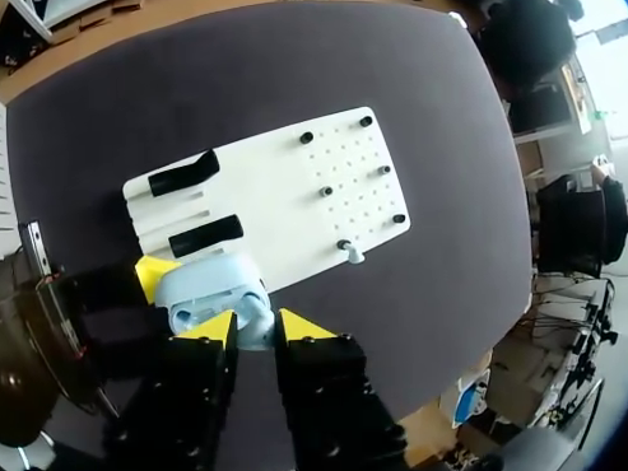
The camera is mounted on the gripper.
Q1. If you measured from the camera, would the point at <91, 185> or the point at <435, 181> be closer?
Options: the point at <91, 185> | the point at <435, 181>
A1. the point at <91, 185>

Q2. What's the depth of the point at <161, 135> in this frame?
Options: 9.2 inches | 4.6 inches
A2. 9.2 inches

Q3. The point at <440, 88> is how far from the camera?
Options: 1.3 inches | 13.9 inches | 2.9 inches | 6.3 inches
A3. 13.9 inches

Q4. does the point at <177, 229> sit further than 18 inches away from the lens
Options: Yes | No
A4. No

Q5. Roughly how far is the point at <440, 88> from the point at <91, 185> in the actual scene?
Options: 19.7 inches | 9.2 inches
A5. 19.7 inches

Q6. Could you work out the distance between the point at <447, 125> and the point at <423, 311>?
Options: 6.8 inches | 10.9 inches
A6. 10.9 inches

